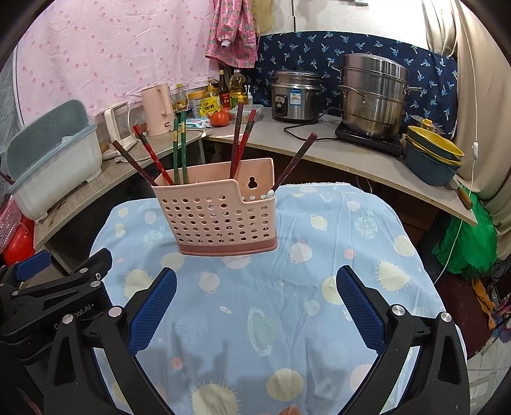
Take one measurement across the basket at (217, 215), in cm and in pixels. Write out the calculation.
Real size ~ 15.9 cm
Edges: (211, 163), (221, 256)
Apparent size = sqrt((221 - 211)**2 + (256 - 163)**2) = 94 px
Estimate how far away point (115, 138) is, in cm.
59.3
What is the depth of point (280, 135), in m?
0.73
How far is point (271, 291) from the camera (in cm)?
28.5
